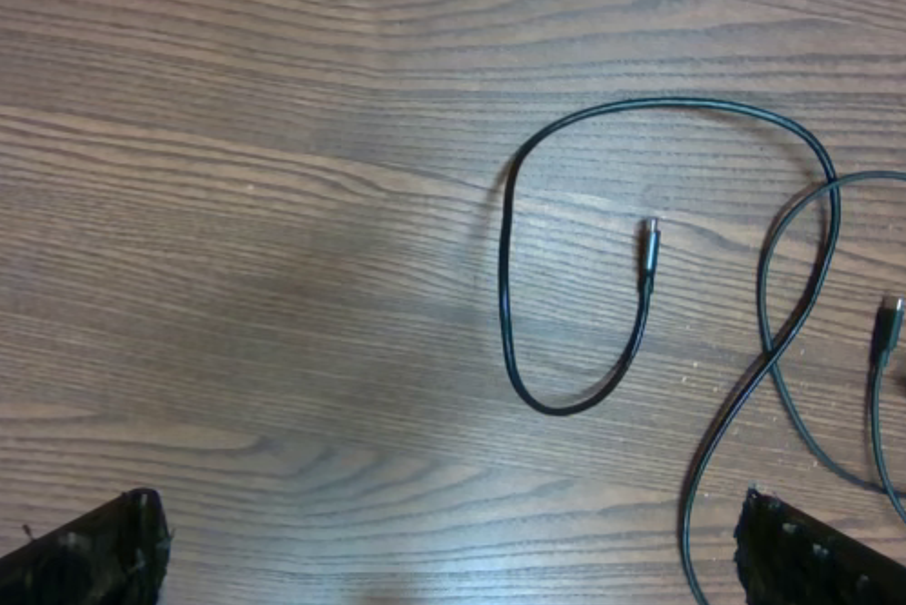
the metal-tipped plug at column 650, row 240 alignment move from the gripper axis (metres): right 0.108 and down 0.038
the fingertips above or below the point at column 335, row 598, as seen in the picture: above
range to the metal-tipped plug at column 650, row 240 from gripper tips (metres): 0.272
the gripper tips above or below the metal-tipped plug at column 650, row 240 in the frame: below
